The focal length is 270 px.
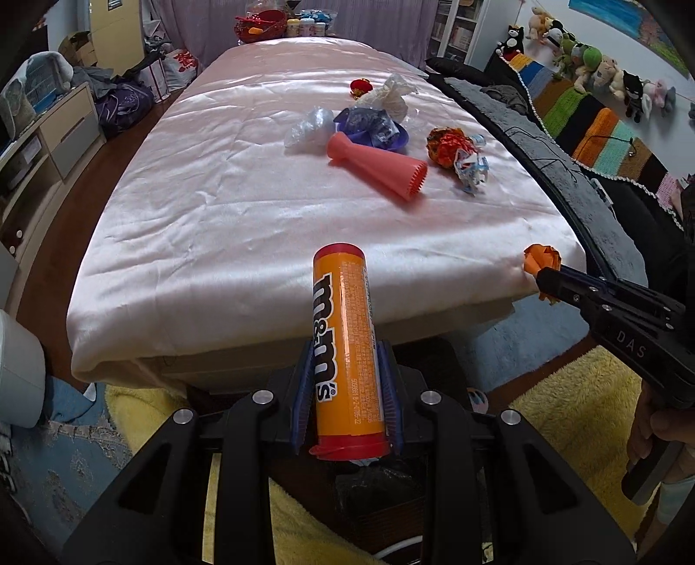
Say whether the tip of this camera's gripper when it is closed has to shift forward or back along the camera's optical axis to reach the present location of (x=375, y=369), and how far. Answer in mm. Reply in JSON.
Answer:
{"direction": "back", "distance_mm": 32}

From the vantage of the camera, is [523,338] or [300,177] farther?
[523,338]

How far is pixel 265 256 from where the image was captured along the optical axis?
169 mm

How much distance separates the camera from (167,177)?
0.685 ft

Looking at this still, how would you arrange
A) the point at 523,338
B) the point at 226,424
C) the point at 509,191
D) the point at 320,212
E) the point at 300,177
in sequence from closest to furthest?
the point at 226,424
the point at 320,212
the point at 300,177
the point at 509,191
the point at 523,338

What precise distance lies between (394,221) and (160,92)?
2209 mm

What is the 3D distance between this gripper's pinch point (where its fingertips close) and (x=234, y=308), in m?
0.075

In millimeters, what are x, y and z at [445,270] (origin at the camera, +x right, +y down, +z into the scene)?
(70, -7, 185)

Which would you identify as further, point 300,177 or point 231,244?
point 300,177

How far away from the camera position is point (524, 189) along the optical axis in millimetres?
267

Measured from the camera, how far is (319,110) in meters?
0.227

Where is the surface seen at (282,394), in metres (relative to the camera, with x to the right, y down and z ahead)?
(-0.022, 0.037, 0.080)

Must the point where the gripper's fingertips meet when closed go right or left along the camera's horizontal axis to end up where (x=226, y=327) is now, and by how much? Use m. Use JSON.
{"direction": "left", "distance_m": 0.076}

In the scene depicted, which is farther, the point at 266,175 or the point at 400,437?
the point at 266,175

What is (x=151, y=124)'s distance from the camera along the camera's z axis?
105.0 centimetres

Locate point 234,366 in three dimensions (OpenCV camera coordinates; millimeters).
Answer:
(-131, 100, 278)

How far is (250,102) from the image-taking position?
1.007ft

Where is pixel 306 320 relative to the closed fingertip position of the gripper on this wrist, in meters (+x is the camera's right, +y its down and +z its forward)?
(-0.026, -0.010, 0.035)

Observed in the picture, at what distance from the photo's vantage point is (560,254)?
0.698 ft

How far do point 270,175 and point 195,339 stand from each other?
0.150 meters

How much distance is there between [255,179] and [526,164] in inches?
41.73

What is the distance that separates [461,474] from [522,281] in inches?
7.97

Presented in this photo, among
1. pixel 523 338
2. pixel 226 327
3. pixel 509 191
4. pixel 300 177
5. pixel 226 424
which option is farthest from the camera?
pixel 523 338

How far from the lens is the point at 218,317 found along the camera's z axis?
0.151 meters

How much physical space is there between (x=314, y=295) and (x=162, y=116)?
0.421 metres

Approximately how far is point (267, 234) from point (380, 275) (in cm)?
8.3

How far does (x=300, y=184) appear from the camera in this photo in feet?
0.705
